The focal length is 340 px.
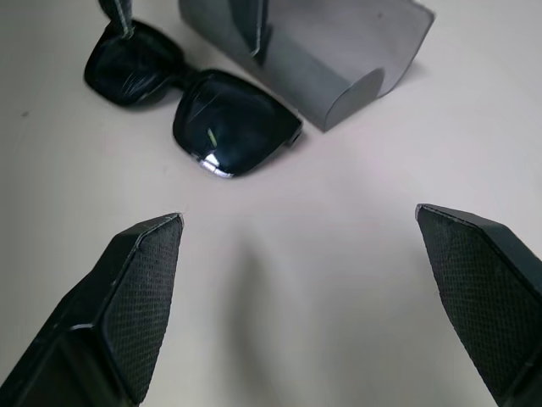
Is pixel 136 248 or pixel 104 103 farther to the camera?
pixel 104 103

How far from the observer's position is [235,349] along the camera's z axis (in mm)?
129

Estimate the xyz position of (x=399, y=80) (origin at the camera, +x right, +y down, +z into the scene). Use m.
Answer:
(0.093, -0.087, 0.239)

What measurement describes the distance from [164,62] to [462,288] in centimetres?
19.2

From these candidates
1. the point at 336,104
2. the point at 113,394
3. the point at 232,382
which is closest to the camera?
the point at 113,394

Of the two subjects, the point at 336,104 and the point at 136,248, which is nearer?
the point at 136,248

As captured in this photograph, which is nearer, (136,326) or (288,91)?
(136,326)

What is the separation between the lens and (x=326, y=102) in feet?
0.642

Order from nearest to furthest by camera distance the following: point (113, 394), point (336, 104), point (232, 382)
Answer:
point (113, 394), point (232, 382), point (336, 104)

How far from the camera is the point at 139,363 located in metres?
0.067

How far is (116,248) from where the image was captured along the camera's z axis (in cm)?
6.9

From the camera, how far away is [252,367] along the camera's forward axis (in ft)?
0.415

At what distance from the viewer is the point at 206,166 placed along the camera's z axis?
0.179m

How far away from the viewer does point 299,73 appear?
0.197 meters

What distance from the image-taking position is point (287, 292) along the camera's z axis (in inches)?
5.70

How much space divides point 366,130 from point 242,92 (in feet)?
0.269

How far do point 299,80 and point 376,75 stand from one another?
52mm

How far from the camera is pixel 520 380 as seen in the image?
0.062 m

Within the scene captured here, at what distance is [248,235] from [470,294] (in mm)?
100

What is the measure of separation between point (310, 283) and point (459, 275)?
76mm

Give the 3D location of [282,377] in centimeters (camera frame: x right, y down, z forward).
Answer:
(0.5, 6.6, 12.6)

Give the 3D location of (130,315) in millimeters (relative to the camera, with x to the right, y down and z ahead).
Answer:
(-27, 22, 64)

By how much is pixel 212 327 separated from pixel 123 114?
0.441ft
